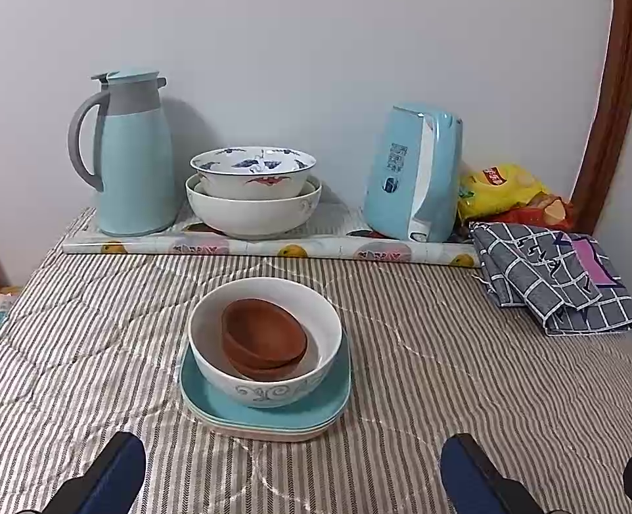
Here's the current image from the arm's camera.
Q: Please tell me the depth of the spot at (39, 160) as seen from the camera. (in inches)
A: 23.5 inches
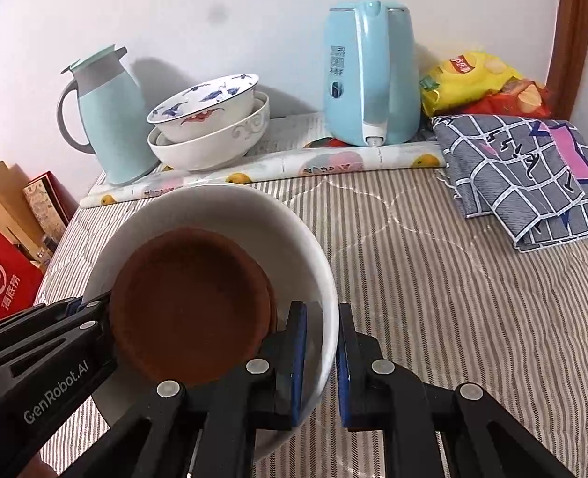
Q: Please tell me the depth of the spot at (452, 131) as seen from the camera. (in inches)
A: 11.0 inches
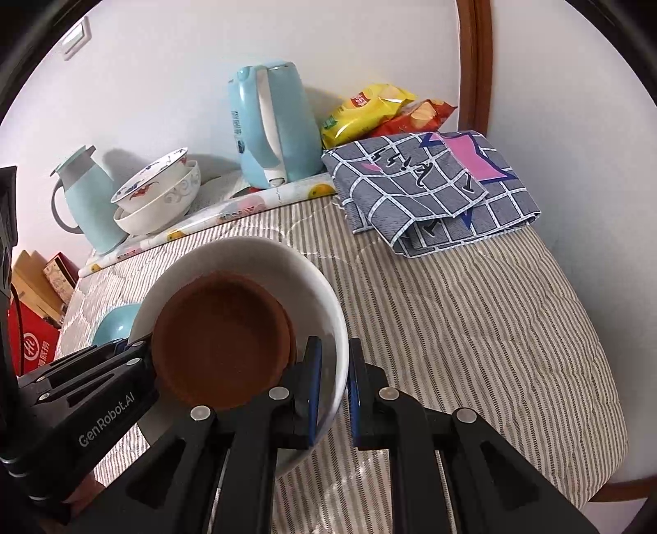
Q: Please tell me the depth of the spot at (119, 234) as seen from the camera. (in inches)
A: 15.4 inches
